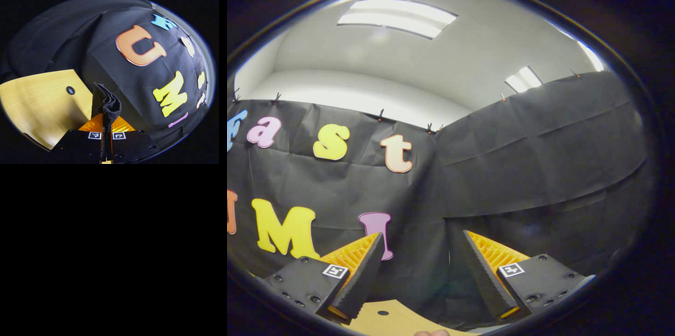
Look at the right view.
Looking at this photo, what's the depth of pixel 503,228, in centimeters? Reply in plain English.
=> Looking through the camera, pixel 503,228 is about 84.8 centimeters away.
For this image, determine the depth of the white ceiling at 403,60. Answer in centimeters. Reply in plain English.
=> In this image, the depth of the white ceiling at 403,60 is roughly 210.9 centimeters.
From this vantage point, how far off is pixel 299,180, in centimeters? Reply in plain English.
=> From where the picture was taken, pixel 299,180 is about 53.0 centimeters away.
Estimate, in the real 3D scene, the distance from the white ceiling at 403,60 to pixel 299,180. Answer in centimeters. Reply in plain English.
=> The direct distance between the white ceiling at 403,60 and pixel 299,180 works out to 293.4 centimeters.
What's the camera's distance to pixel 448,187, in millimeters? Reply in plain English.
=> Seen from the camera, pixel 448,187 lies at a depth of 1242 millimeters.
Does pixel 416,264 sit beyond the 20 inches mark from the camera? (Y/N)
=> Y
